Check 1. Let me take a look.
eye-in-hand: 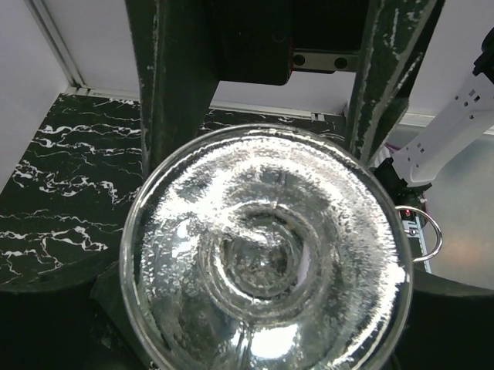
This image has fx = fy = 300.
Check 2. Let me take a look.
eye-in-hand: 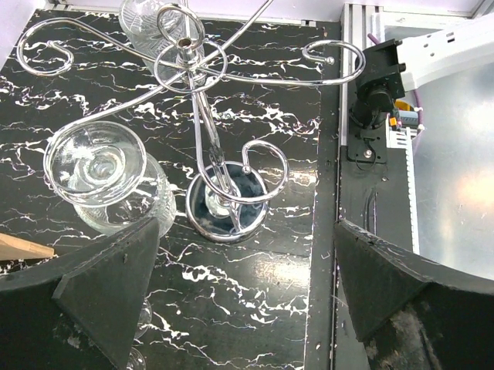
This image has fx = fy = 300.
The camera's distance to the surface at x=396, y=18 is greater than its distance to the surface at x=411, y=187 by 15.3 cm.
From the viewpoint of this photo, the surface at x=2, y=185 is 55.5 cm away.
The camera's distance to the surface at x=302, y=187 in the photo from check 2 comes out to 53.3 cm.
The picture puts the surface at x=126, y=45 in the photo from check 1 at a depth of 71.5 cm.
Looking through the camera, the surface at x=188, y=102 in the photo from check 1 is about 12.7 cm away.
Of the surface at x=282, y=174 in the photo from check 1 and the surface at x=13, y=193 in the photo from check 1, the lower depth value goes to the surface at x=282, y=174 in the photo from check 1.
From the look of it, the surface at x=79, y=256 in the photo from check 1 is 55.6 cm from the camera.
